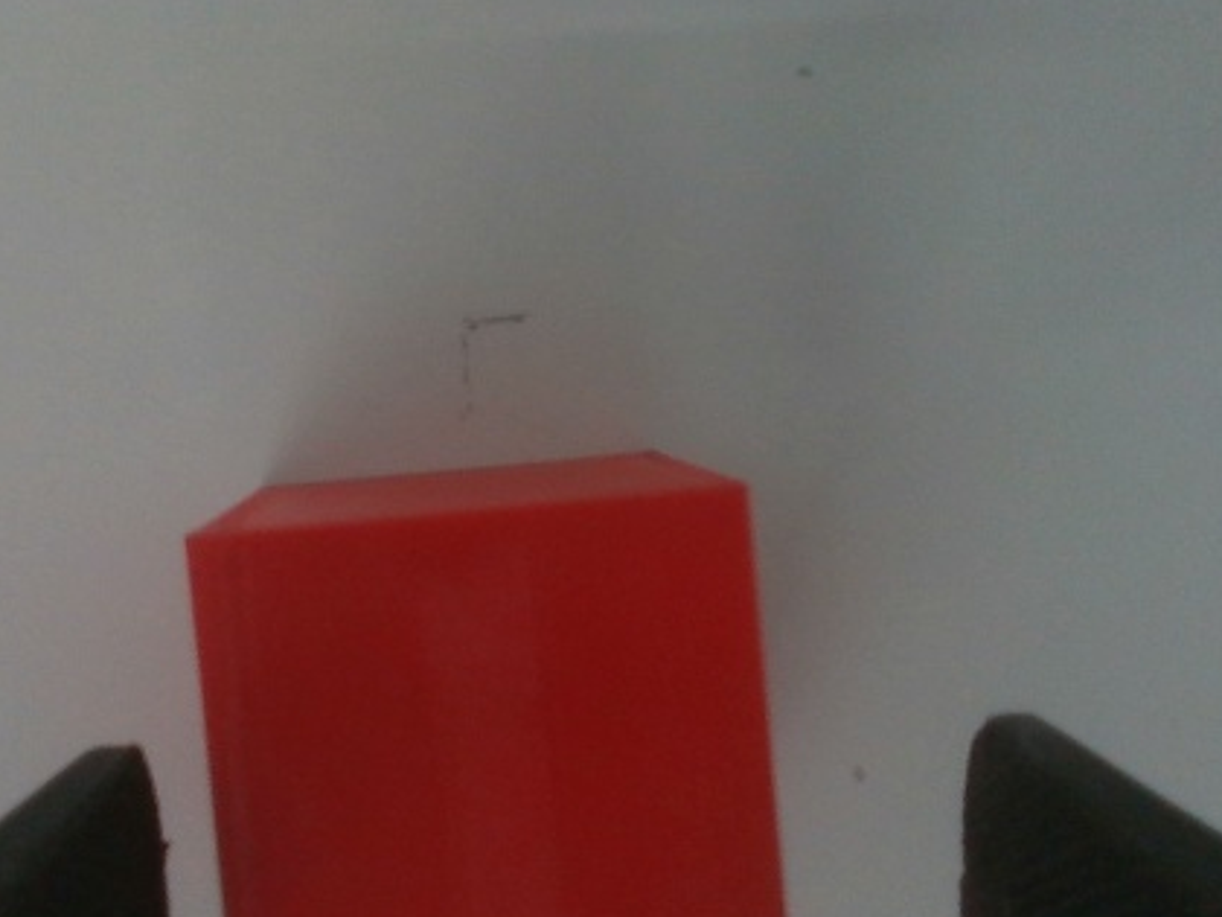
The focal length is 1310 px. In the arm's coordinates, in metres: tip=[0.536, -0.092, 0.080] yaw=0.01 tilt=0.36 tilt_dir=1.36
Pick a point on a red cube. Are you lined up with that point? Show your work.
Red cube: at (481, 735)
Going straight down, the gripper lands at: (588, 818)
Gap right in the picture ≈ -0.009 m
Gap up in the picture ≈ 0.008 m
Picture right, in the arm's axes = (cos(yaw), sin(yaw)) = (cos(0.01), sin(0.01)) = (1.000, 0.010)
Picture up, in the arm's axes = (-sin(yaw), cos(yaw)) = (-0.010, 1.000)
Move = gap right × picture right + gap up × picture up = -0.009 × (1.000, 0.010) + 0.008 × (-0.010, 1.000) = (-0.009, 0.008) m
Target = tip + move = (0.536, -0.092) + (-0.009, 0.008) = (0.527, -0.084) m
Length of the move = √((-0.009)² + 0.008²) = 0.012 m
Lined up (within 0.02 m)? 0.012 < 0.02, so yes
